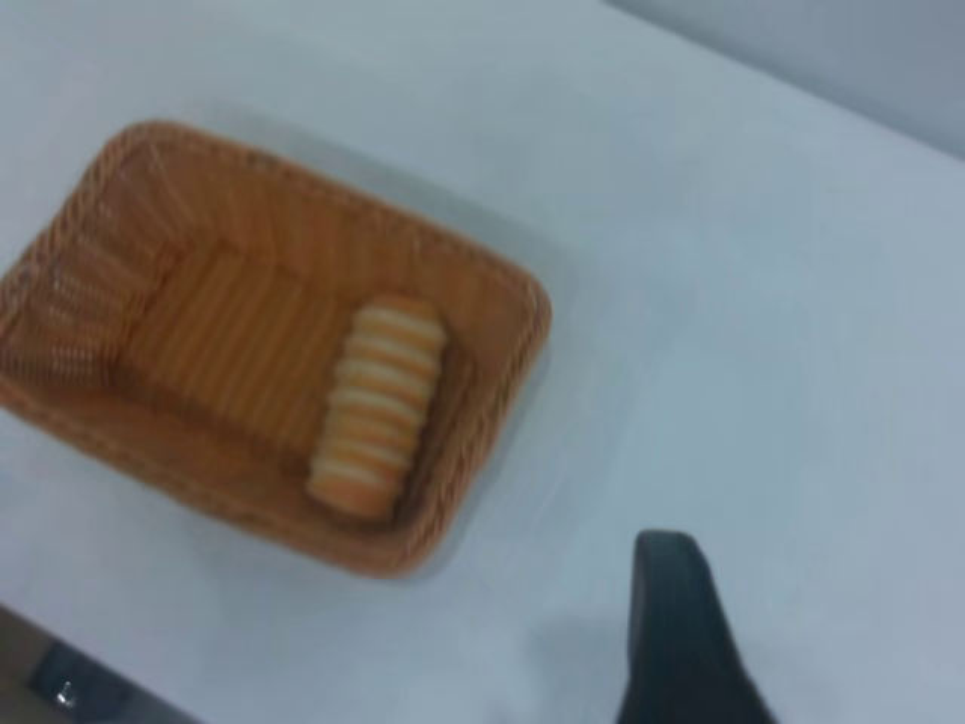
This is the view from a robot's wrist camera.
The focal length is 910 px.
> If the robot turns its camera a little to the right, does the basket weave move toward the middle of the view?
No
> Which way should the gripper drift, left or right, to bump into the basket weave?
Left
